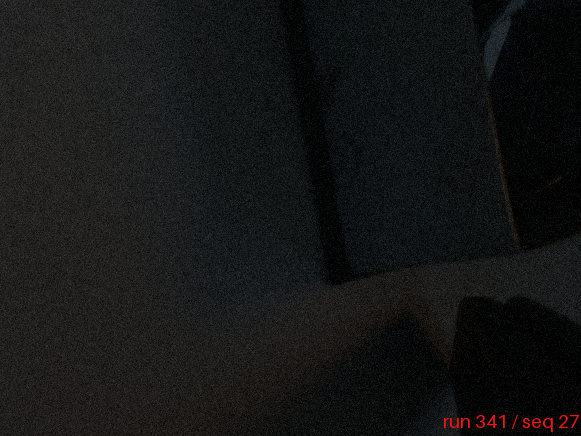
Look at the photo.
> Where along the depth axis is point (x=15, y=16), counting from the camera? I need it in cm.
9.6 centimeters
